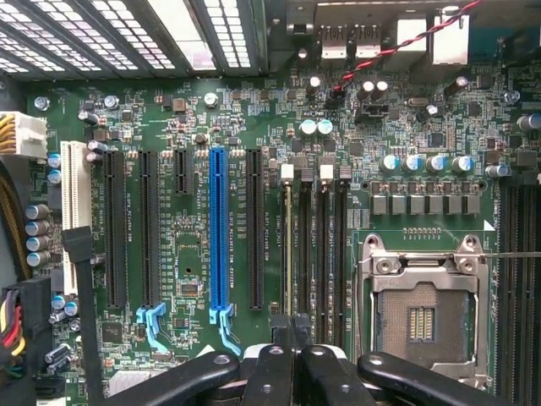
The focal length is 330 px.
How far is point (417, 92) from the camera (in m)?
0.188
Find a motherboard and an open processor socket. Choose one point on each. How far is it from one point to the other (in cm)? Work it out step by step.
Motherboard: pixel (195, 127), depth ≈ 19.3 cm
Open processor socket: pixel (420, 317), depth ≈ 19.0 cm
Difference in the image plane ≈ 17.0 cm
Depth difference = 19.3 - 19.0 = 0.3 cm
Straight-line distance = √(difference in the image plane² + depth difference²) = √(17.0² + 0.3²) = 17.0 cm
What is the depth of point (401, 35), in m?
0.160
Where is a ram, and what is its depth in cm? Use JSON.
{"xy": [287, 255], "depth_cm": 18.9}
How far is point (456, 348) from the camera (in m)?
0.189
